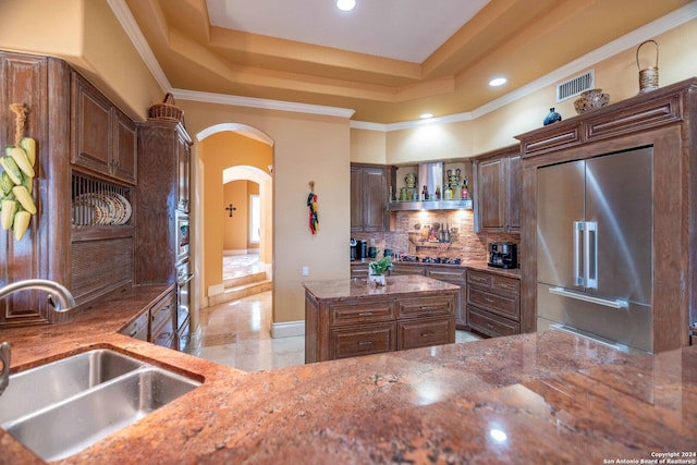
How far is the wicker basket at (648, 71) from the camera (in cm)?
233.8
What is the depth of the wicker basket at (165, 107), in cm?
288.3
